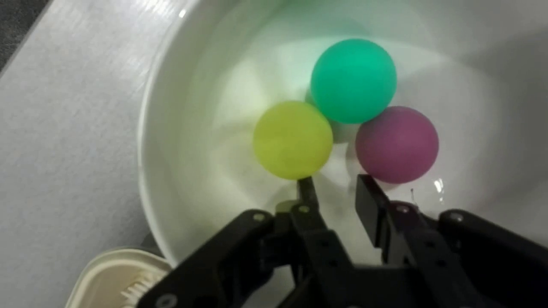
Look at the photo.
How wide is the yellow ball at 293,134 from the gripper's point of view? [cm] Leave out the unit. 3.7
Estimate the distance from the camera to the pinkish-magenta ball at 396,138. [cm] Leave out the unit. 13.7
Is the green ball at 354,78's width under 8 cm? yes
